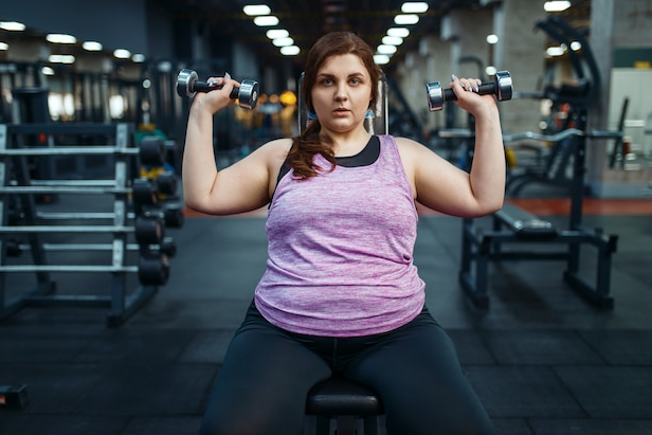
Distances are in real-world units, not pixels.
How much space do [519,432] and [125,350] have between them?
1.49 meters

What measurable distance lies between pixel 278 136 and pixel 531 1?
6924 millimetres

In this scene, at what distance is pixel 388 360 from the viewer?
109 centimetres

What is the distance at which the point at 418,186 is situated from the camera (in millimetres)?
1296

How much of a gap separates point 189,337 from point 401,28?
1103 centimetres

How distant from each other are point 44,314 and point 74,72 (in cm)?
581

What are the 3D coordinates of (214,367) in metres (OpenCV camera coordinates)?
(-0.41, 0.55, 2.14)

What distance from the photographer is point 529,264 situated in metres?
3.60

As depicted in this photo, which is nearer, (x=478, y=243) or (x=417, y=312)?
(x=417, y=312)

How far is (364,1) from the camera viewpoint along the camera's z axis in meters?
8.97

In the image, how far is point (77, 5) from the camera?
6.03m

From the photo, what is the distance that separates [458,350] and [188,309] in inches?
50.5

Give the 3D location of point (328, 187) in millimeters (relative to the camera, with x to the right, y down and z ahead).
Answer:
(5, -59, 1172)

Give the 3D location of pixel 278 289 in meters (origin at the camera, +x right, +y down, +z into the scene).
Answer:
(-0.09, 0.14, 1.17)

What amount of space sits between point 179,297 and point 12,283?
1.05 meters

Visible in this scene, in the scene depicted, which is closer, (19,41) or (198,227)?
(198,227)

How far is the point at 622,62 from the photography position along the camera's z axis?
5.70m

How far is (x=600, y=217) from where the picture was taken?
16.2 ft

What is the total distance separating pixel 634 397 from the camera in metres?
1.90

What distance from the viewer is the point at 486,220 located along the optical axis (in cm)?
499

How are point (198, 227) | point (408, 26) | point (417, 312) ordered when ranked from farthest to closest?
point (408, 26)
point (198, 227)
point (417, 312)

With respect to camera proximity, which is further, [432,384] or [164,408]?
[164,408]

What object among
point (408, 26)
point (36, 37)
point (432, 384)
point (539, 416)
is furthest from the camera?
point (408, 26)
